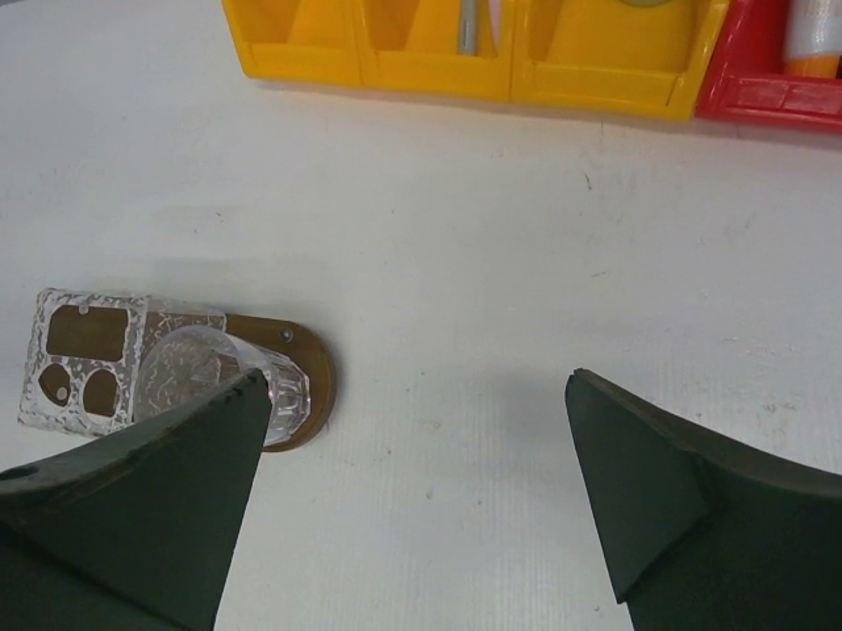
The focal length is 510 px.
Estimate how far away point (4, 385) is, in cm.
51.3
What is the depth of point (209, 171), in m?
0.476
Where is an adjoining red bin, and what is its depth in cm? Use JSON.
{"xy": [746, 88], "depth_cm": 30.3}
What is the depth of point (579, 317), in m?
0.354
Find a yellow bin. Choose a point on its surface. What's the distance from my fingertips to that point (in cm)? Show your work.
Where the fingertips would meet: at (418, 379), depth ≈ 14.9 cm
Yellow bin: at (615, 55), depth ≈ 37.3 cm
Forward = object depth − fingertip depth = 37.3 − 14.9 = 22.4 cm
Right of the fingertips ≈ 14.3 cm
Down from the fingertips ≈ -21.1 cm
Distance = √(forward² + right² + down²) = √(22.4² + 14.3² + (-21.1)²) = 33.9 cm
